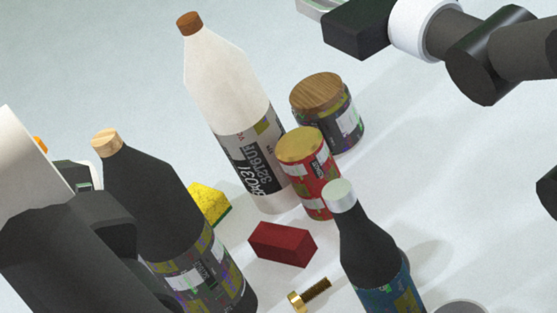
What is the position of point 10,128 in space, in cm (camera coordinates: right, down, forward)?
(-14.8, -1.6, 44.0)

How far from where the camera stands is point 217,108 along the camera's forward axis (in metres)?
1.012

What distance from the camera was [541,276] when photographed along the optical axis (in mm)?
878

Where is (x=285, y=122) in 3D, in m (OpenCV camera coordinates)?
(0.012, -0.055, 1.288)

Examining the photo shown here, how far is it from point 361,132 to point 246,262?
26.0cm

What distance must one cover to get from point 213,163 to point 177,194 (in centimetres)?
40.5

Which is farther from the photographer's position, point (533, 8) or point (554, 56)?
point (533, 8)

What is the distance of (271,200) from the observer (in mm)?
1112

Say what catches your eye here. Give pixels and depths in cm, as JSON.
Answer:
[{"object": "bottle", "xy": [370, 256], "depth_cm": 78.5}, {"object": "can", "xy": [308, 167], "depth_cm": 101.4}, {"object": "block", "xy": [283, 244], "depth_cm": 102.5}]

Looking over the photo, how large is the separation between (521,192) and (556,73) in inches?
15.87

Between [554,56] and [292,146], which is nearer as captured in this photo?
[554,56]

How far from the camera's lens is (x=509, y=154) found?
3.394 feet

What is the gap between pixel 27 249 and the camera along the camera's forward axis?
446 mm

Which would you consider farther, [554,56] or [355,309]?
[355,309]

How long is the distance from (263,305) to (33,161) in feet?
2.013

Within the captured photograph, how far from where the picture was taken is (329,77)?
3.781 ft

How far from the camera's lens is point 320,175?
1.027 meters

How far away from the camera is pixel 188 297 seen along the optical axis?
3.090 feet
